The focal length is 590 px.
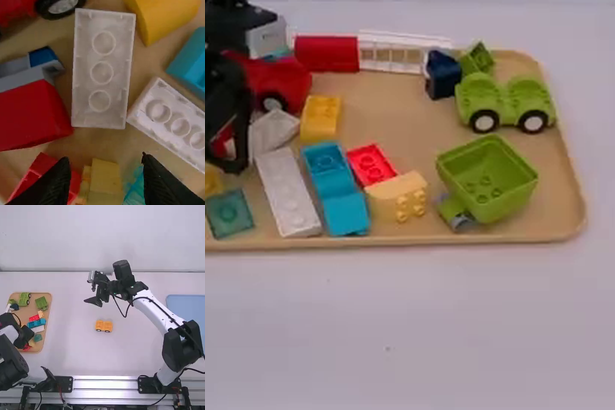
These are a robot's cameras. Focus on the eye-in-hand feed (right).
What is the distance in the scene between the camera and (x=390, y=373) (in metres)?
0.398

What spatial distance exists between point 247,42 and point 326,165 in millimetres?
127

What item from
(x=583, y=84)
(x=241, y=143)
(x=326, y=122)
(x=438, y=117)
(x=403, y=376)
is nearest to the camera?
(x=403, y=376)

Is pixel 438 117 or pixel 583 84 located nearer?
pixel 438 117

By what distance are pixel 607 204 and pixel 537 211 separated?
6.8 cm

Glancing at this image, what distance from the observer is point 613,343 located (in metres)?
0.414

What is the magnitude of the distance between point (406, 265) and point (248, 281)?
0.119 metres

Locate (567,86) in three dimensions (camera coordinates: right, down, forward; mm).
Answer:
(173, -129, 626)

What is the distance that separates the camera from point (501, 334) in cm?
41.8

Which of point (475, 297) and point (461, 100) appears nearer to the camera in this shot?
point (475, 297)

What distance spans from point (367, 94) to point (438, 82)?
0.076m

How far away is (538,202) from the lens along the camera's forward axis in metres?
0.503

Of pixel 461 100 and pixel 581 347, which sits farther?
pixel 461 100

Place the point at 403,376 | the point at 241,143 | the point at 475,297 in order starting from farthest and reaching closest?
the point at 241,143 → the point at 475,297 → the point at 403,376

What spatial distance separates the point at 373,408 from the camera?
0.381 m

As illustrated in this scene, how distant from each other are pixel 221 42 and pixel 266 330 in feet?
0.668

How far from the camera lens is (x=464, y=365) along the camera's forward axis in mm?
402

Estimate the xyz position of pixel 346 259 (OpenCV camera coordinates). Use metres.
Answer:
(-0.049, 0.043, 0.462)

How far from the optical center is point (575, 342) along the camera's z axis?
1.361 feet

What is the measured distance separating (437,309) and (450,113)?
0.749 feet

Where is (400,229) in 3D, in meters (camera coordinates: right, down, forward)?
(-0.007, 0.020, 0.478)

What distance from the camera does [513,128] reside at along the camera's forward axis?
57.0cm

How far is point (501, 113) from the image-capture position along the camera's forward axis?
0.552m
